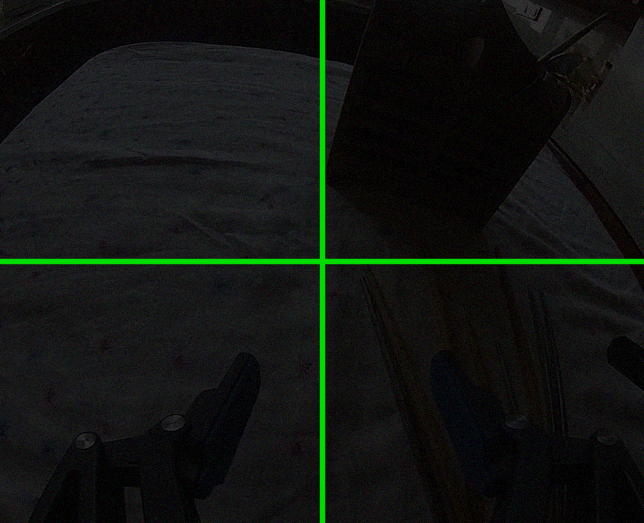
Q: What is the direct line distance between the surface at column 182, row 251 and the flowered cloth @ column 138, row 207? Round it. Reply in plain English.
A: Best guess: 2 inches.
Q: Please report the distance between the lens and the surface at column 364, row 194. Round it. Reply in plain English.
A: Maybe 11 inches.
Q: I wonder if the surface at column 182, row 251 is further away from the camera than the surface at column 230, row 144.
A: No.
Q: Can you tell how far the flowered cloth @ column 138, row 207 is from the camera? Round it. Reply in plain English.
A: About 8 inches from the camera.
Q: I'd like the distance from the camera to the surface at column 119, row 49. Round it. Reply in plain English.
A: I'd say 16 inches.
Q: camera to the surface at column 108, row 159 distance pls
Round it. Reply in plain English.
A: I'd estimate 9 inches.
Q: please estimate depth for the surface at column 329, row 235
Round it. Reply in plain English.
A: The camera is 9 inches from the surface at column 329, row 235.
